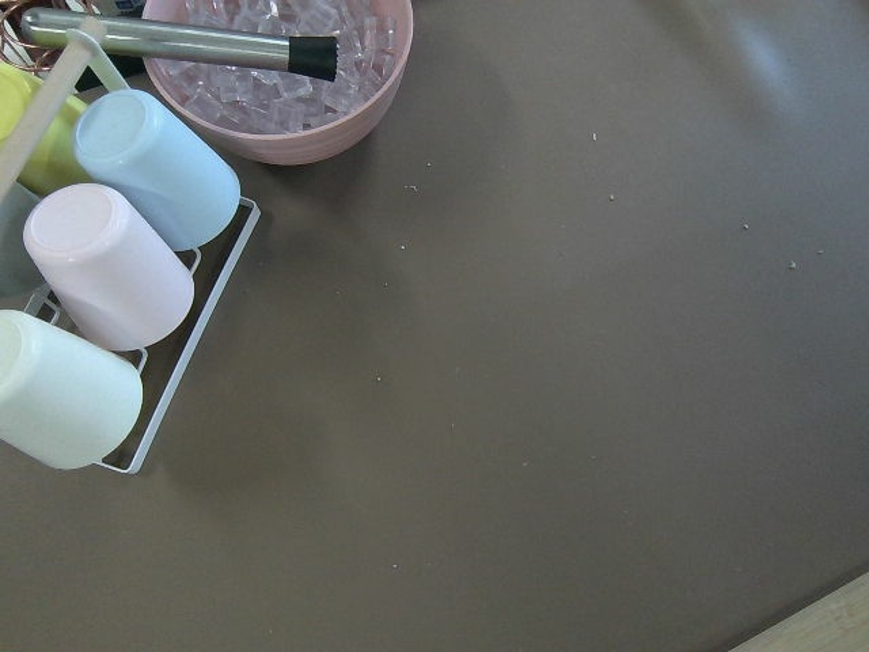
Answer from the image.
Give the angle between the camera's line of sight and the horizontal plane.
72 degrees.
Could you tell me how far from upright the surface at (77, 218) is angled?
87 degrees.
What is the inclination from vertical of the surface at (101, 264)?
29 degrees.
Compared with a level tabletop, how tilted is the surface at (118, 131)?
10 degrees.
